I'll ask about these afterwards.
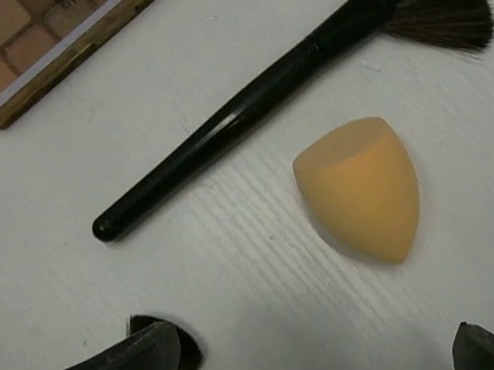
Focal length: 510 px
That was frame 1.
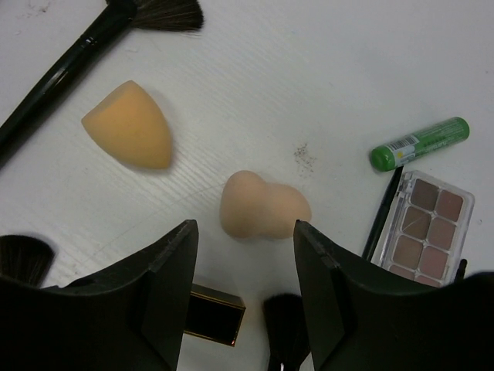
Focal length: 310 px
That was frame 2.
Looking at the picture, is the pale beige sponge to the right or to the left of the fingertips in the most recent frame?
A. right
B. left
B

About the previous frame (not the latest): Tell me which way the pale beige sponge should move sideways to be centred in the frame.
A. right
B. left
B

